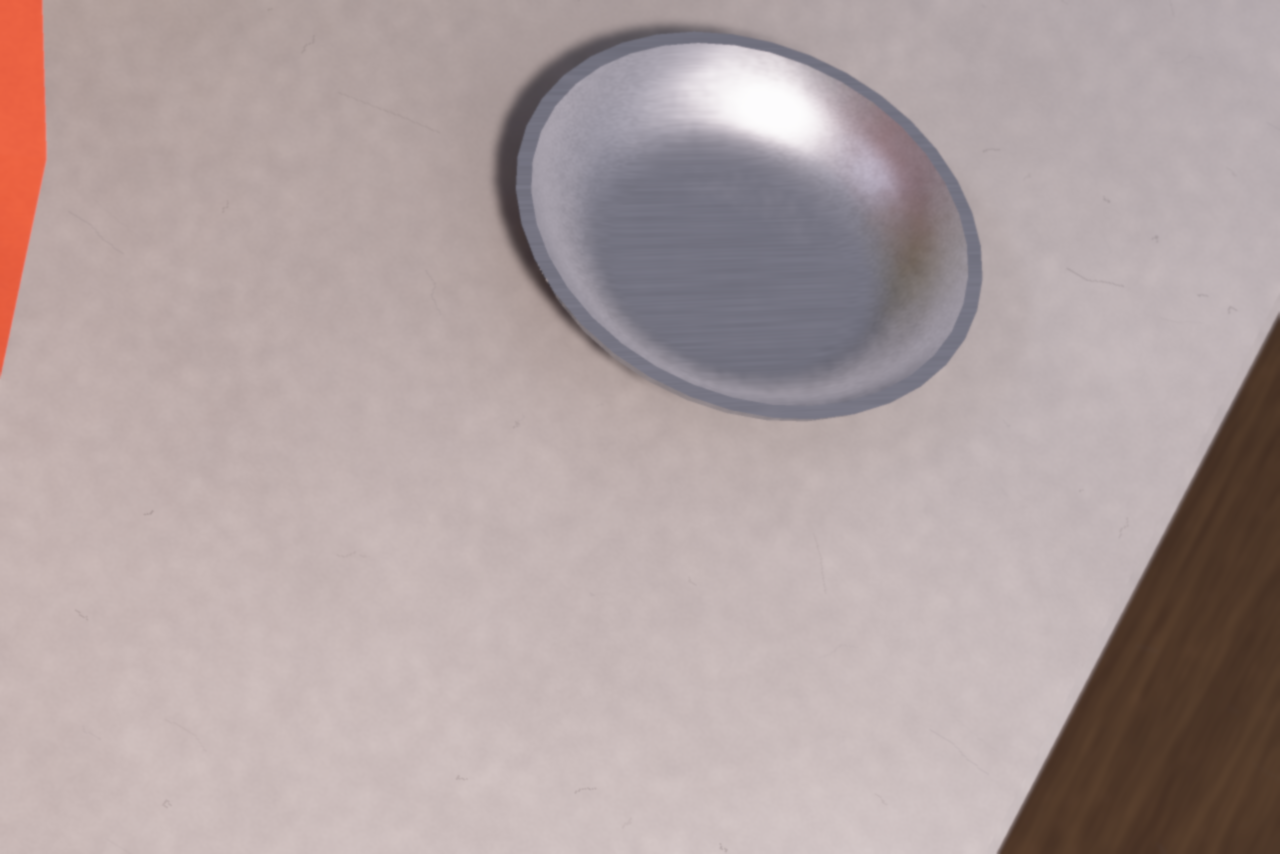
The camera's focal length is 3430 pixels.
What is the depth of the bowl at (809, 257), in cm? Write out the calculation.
Real span: about 9.4 cm
Endpoints: (531, 118), (965, 335)
Span in pixels = sqrt((965 - 531)^2 + (335 - 118)^2) = 485 px
Distance = focal length * real span / span in pixels = 3430 * 9.4 / 485 = 66.5 cm
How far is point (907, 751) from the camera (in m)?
0.63
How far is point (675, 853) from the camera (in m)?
0.60
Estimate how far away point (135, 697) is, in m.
0.59
